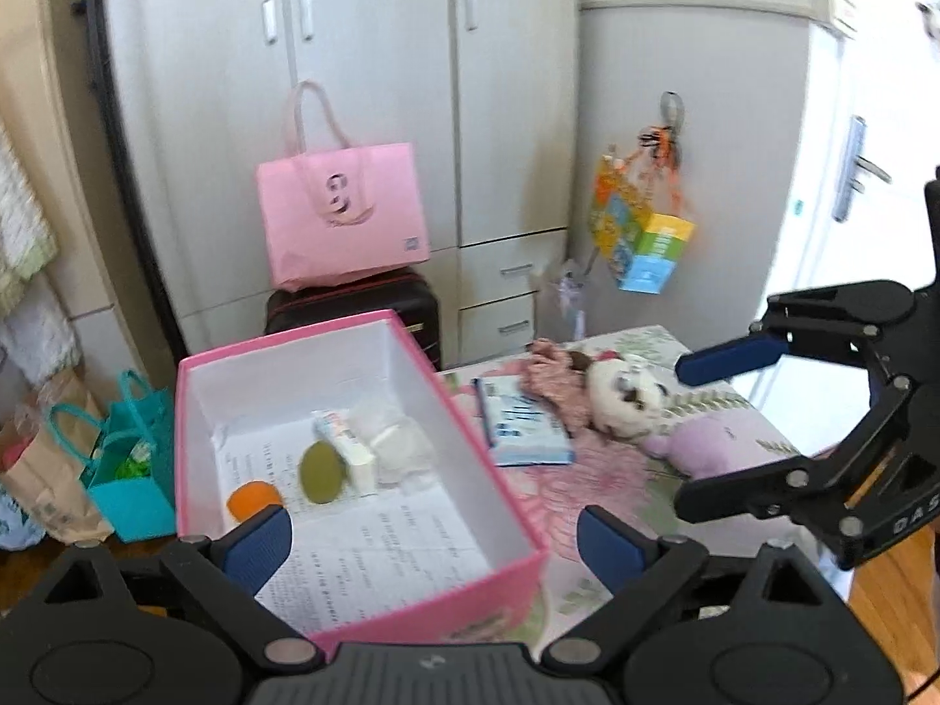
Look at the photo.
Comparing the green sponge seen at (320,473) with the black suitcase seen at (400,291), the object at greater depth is the black suitcase.
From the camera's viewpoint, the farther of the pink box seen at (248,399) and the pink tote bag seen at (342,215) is the pink tote bag.
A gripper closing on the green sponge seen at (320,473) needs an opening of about 4.6cm.
